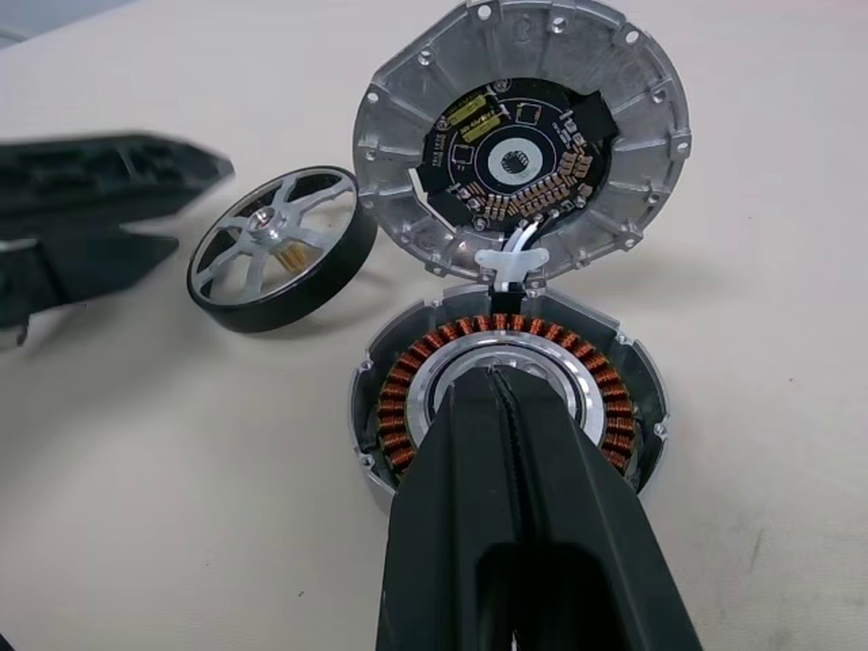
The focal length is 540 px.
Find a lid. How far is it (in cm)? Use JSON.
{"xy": [525, 128], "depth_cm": 14.7}
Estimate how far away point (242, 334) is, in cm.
22.4
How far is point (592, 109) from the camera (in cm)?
14.0
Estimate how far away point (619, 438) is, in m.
0.15
